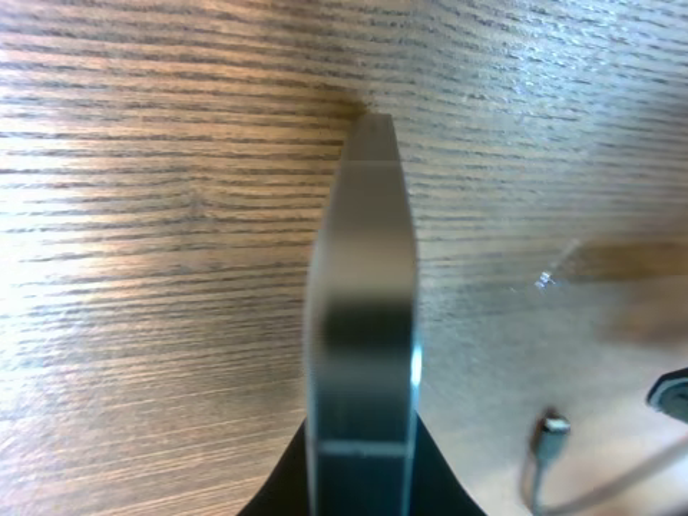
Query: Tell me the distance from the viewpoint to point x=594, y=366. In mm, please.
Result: 184 millimetres
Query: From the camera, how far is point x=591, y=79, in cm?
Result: 10 centimetres
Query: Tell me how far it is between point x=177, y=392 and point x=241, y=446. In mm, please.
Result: 35 millimetres
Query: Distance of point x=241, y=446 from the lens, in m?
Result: 0.14 metres
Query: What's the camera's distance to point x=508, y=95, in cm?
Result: 10 centimetres
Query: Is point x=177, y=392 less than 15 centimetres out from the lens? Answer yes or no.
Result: yes
